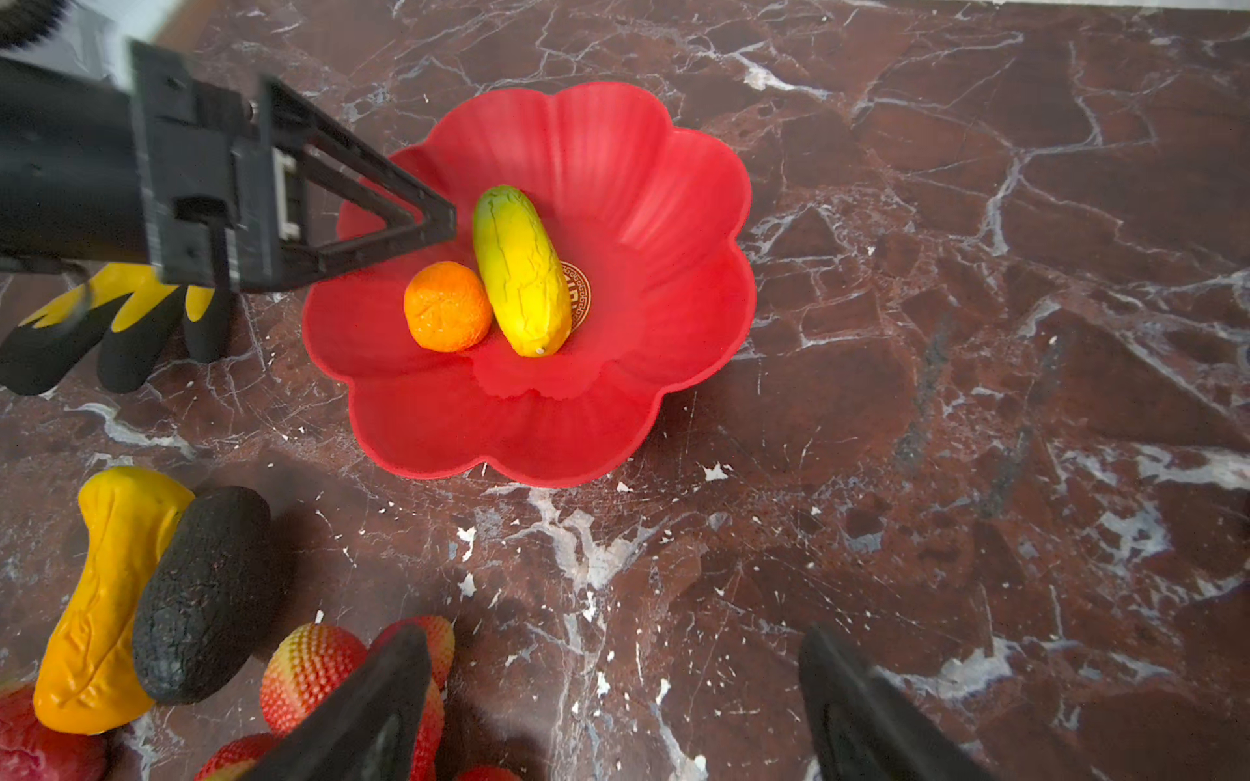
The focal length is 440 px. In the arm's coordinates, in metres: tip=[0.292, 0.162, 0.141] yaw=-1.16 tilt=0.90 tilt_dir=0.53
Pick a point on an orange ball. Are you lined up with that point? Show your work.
Orange ball: pixel (447, 307)
Going straight down, the gripper lands at: (644, 623)
Offset right in the picture: about -0.105 m
Offset up in the picture: about 0.155 m
Picture right, in the arm's axes = (cos(yaw), sin(yaw)) = (cos(-1.16), sin(-1.16)) = (0.399, -0.917)
Picture up, in the arm's axes = (-sin(yaw), cos(yaw)) = (0.917, 0.399)
Move = offset right * picture right + offset up * picture up = -0.105 * (0.399, -0.917) + 0.155 * (0.917, 0.399) = (0.100, 0.158) m
Target = tip + move = (0.292, 0.162) + (0.100, 0.158) = (0.392, 0.320) m
Length of the move = sqrt(0.100^2 + 0.158^2) = 0.187 m
Lined up (within 0.02 m)? 0.187 >= 0.02, so no
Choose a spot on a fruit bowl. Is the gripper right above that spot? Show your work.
Fruit bowl: pixel (610, 170)
Going straight down, the gripper lands at: (644, 623)
Offset right in the picture: about -0.010 m
Offset up in the picture: about 0.257 m
Picture right, in the arm's axes = (cos(yaw), sin(yaw)) = (cos(-1.16), sin(-1.16)) = (0.399, -0.917)
Picture up, in the arm's axes = (-sin(yaw), cos(yaw)) = (0.917, 0.399)
Move = offset right * picture right + offset up * picture up = -0.010 * (0.399, -0.917) + 0.257 * (0.917, 0.399) = (0.232, 0.112) m
Target = tip + move = (0.292, 0.162) + (0.232, 0.112) = (0.524, 0.274) m
Length of the move = sqrt(0.232^2 + 0.112^2) = 0.258 m
Lined up (within 0.02 m)? 0.258 >= 0.02, so no
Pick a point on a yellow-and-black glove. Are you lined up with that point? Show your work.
Yellow-and-black glove: pixel (115, 323)
Going straight down, the gripper lands at: (644, 623)
Offset right in the picture: about -0.322 m
Offset up in the picture: about 0.161 m
Picture right, in the arm's axes = (cos(yaw), sin(yaw)) = (cos(-1.16), sin(-1.16)) = (0.399, -0.917)
Picture up, in the arm's axes = (-sin(yaw), cos(yaw)) = (0.917, 0.399)
Move = offset right * picture right + offset up * picture up = -0.322 * (0.399, -0.917) + 0.161 * (0.917, 0.399) = (0.019, 0.360) m
Target = tip + move = (0.292, 0.162) + (0.019, 0.360) = (0.311, 0.522) m
Length of the move = sqrt(0.019^2 + 0.360^2) = 0.361 m
Lined up (within 0.02 m)? 0.361 >= 0.02, so no
